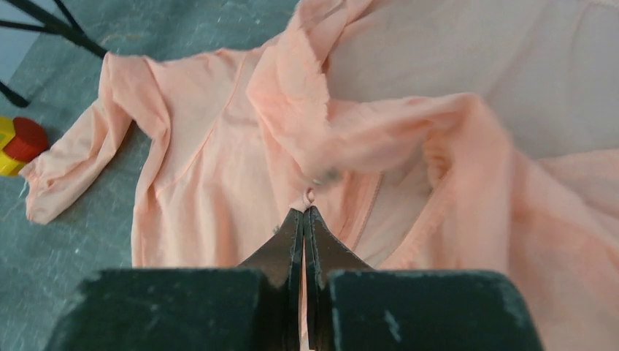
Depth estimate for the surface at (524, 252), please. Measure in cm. 22 centimetres.
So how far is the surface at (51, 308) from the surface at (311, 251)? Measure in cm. 44 centimetres.
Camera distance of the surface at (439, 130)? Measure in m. 0.22 metres.
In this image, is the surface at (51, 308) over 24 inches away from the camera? No.
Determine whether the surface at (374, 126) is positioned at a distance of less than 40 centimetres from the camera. Yes.
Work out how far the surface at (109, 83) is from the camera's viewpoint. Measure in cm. 34 centimetres.
